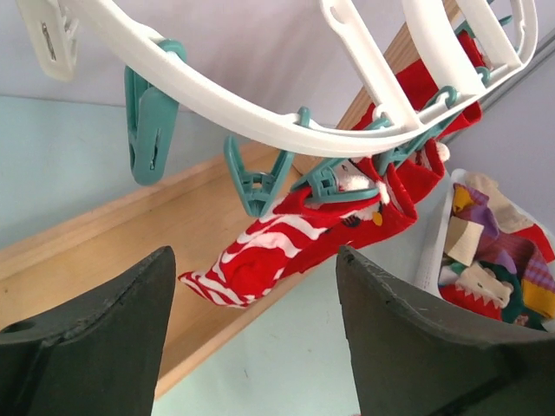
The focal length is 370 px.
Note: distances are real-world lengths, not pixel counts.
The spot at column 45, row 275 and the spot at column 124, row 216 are 122 mm apart.
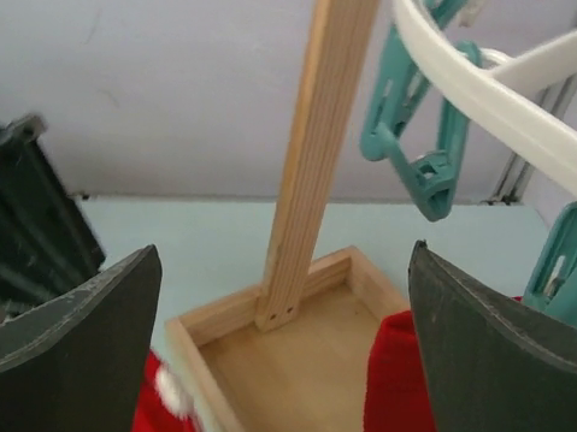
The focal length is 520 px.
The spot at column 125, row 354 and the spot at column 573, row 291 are 112 mm apart.
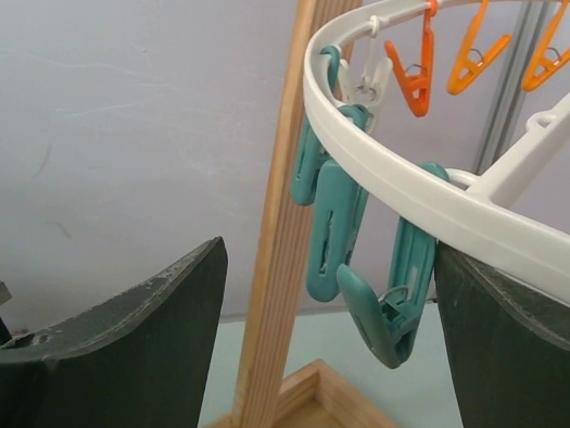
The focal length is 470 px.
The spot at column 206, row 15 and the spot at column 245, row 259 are 346 mm apart.
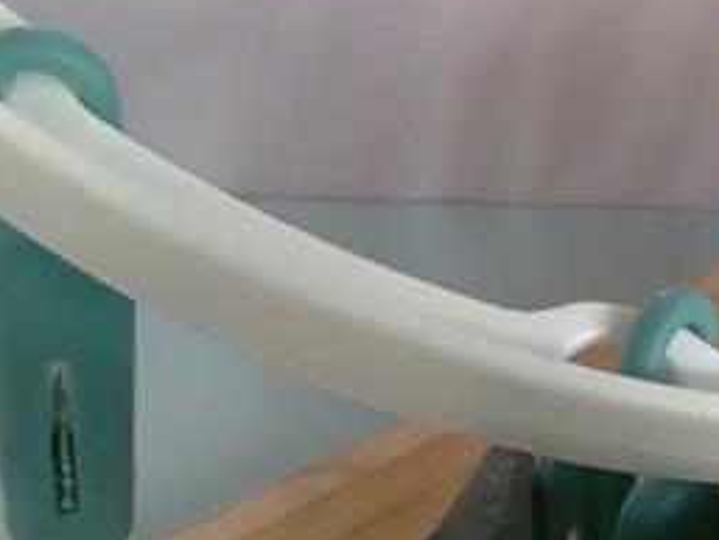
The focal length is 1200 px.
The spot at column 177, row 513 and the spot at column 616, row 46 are 312 mm apart.
